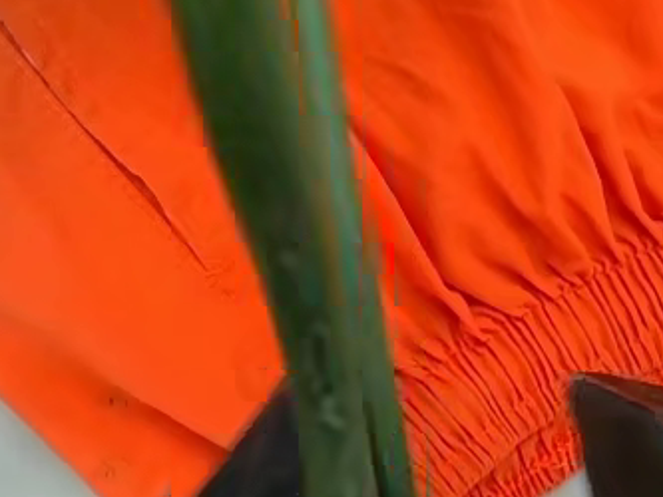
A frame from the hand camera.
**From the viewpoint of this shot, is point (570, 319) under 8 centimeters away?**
no

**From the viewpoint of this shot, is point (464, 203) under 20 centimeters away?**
yes

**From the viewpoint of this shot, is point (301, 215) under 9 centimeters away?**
yes

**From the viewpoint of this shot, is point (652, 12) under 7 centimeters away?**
no

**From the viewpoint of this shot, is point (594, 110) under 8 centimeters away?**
no

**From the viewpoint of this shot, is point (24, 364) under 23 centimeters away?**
yes

